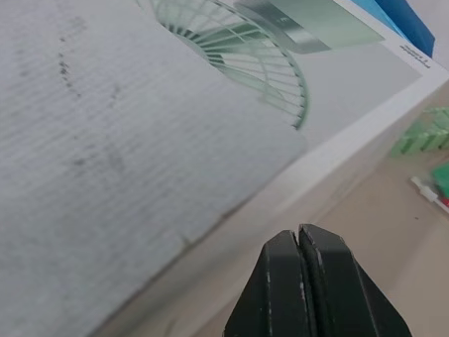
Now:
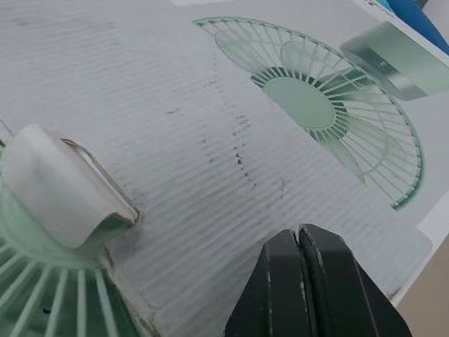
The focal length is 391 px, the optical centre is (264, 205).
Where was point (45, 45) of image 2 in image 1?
out of view
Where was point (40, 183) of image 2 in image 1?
out of view
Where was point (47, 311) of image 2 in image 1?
out of view
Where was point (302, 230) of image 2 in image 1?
on the gripper
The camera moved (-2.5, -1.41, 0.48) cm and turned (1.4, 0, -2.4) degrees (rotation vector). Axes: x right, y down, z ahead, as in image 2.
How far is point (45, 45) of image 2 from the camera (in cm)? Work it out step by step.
Match in image 1: out of view, so can't triangulate
Depth by eye ≈ 12.2 cm
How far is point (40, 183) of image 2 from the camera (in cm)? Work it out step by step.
Match in image 1: out of view, so can't triangulate
Depth by eye ≈ 9.2 cm
